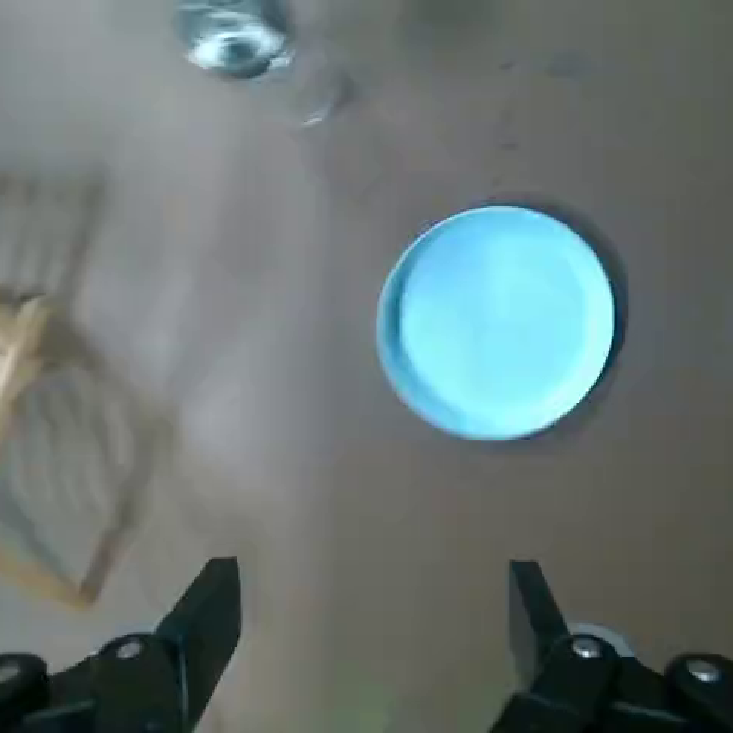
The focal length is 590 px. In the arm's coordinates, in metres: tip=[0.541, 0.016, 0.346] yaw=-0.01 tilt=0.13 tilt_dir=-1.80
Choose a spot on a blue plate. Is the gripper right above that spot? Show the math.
Blue plate: pixel (497, 306)
Going straight down, the gripper lands at: (411, 335)
Gap right in the picture ≈ 0.070 m
Gap up in the picture ≈ 0.025 m
Picture right, in the arm's axes = (cos(yaw), sin(yaw)) = (cos(-0.01), sin(-0.01)) = (1.000, -0.010)
Picture up, in the arm's axes = (-sin(yaw), cos(yaw)) = (0.010, 1.000)
Move = gap right · picture right + gap up · picture up = 0.070 · (1.000, -0.010) + 0.025 · (0.010, 1.000) = (0.070, 0.024) m
Target = tip + move = (0.541, 0.016) + (0.070, 0.024) = (0.611, 0.040) m
Length of the move = √(0.070² + 0.024²) = 0.074 m
Lined up (within 0.02 m)? 0.074 ≥ 0.02, so no
